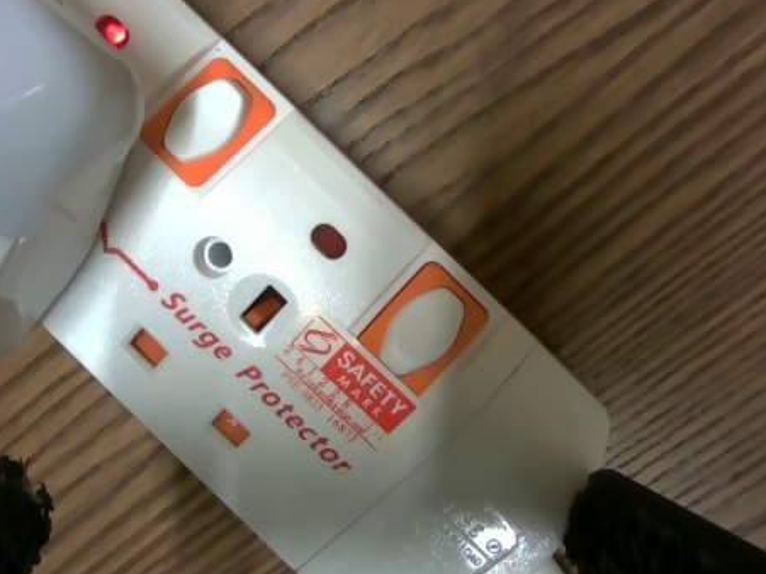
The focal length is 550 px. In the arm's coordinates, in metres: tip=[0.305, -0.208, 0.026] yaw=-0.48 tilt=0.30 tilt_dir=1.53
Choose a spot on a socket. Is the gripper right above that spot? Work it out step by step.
Socket: pixel (459, 450)
Going straight down, the gripper lands at: (321, 473)
Gap right in the image ≈ 0.025 m
Gap up in the image ≈ 0.005 m
Image right, in the arm's axes = (cos(yaw), sin(yaw)) = (cos(-0.48), sin(-0.48)) = (0.887, -0.462)
Image up, in the arm's axes = (-sin(yaw), cos(yaw)) = (0.462, 0.887)
Move = gap right * image right + gap up * image up = 0.025 * (0.887, -0.462) + 0.005 * (0.462, 0.887) = (0.024, -0.007) m
Goal = tip + move = (0.305, -0.208) + (0.024, -0.007) = (0.329, -0.215) m
Distance to move = sqrt(0.024^2 + (-0.007)^2) = 0.025 m
Lined up (within 0.02 m)? 0.025 >= 0.02, so no
